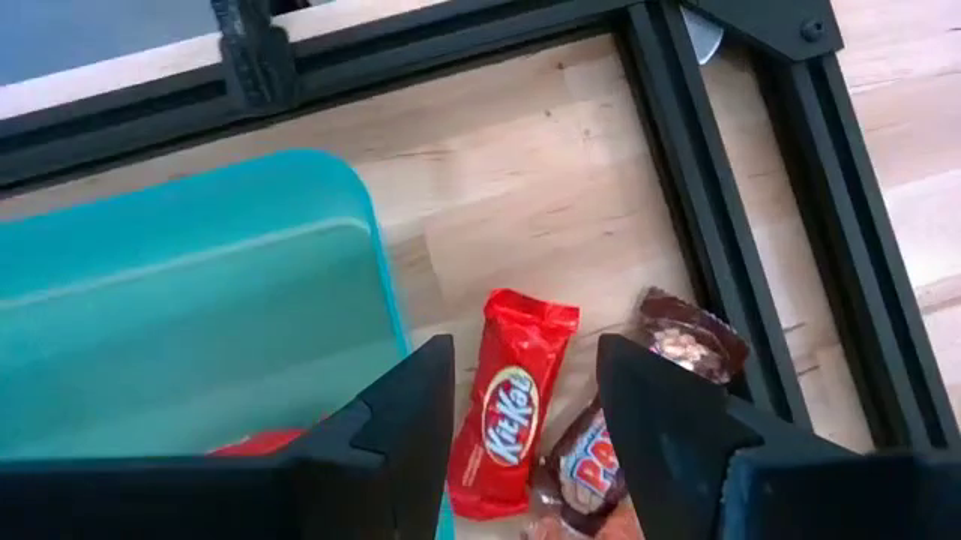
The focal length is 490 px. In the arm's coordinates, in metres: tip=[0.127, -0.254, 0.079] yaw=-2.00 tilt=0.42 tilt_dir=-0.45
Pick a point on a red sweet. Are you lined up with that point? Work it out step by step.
Red sweet: at (532, 324)
Where the gripper would land: (514, 330)
Error right in the picture: about 0.008 m
Error up in the picture: about 0.002 m
Picture right, in the arm's axes = (cos(yaw), sin(yaw)) = (cos(-2.00), sin(-2.00)) = (-0.416, -0.909)
Picture up, in the arm's axes = (-sin(yaw), cos(yaw)) = (0.909, -0.416)
Move = error right * picture right + error up * picture up = 0.008 * (-0.416, -0.909) + 0.002 * (0.909, -0.416) = (-0.002, -0.008) m
Goal = tip + move = (0.127, -0.254) + (-0.002, -0.008) = (0.125, -0.262) m
Length of the move = sqrt((-0.002)^2 + (-0.008)^2) = 0.008 m
Lined up (within 0.02 m)? 0.008 < 0.02, so yes
